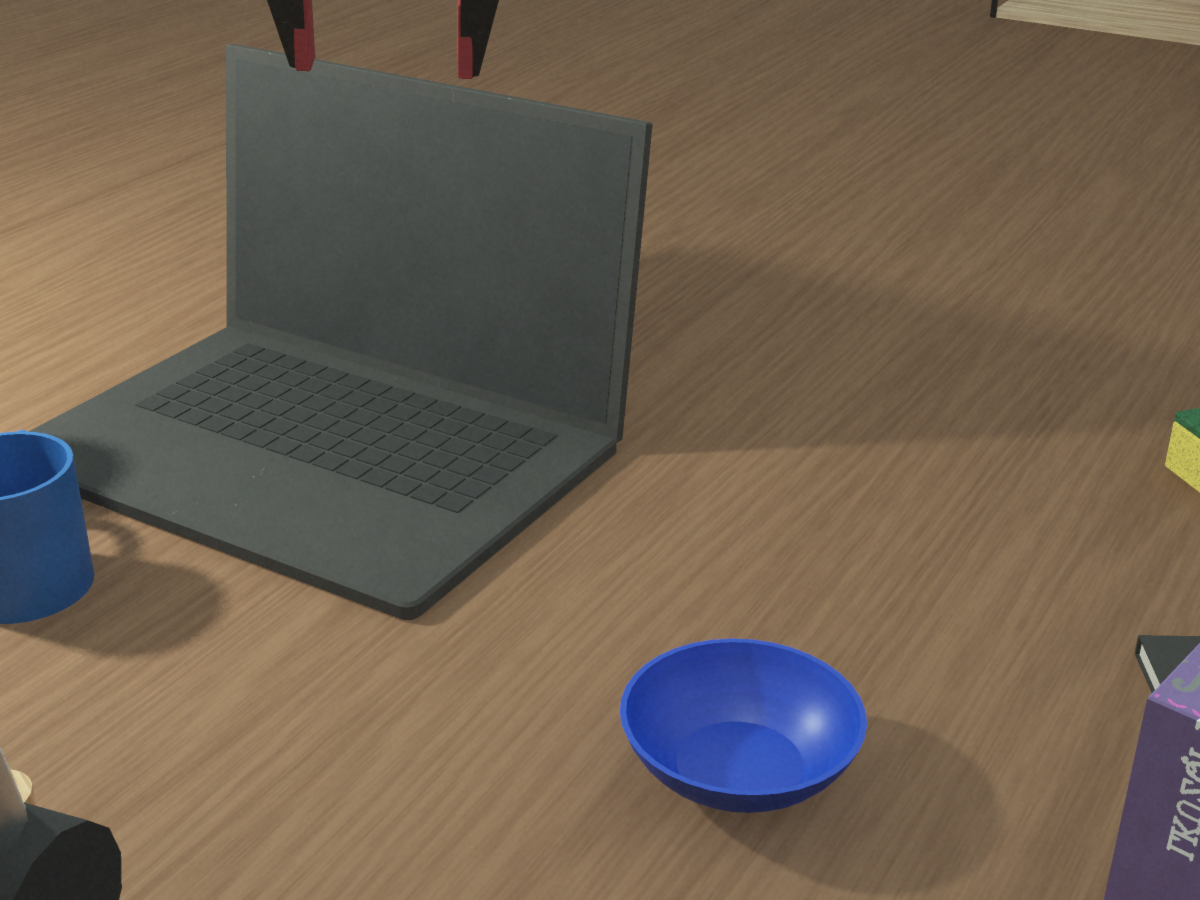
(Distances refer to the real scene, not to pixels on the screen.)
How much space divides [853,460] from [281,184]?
43.8 centimetres

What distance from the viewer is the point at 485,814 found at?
744 millimetres

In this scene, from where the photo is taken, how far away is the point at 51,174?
1.497m

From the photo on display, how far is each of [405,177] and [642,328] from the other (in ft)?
0.774

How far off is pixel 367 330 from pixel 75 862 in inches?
24.82

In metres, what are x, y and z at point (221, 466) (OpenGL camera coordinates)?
(-0.236, -0.010, -1.000)

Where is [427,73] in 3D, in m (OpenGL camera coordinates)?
(-0.193, 0.420, -1.788)

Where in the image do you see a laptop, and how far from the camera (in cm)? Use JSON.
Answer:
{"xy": [388, 333], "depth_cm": 110.4}

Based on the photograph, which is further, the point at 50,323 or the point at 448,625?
the point at 50,323

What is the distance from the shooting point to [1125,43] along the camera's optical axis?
190.8cm

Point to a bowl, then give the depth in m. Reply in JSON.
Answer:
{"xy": [743, 723], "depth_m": 0.796}

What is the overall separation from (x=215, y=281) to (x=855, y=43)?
0.939 metres

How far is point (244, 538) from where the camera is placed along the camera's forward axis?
36.52 inches

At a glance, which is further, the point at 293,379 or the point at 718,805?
the point at 293,379

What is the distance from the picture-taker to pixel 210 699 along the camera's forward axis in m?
0.817

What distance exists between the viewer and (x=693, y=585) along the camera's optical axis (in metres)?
0.909

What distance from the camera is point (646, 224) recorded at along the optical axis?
139.2 centimetres

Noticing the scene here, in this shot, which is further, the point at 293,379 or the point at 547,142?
the point at 293,379

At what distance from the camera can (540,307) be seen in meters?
1.033
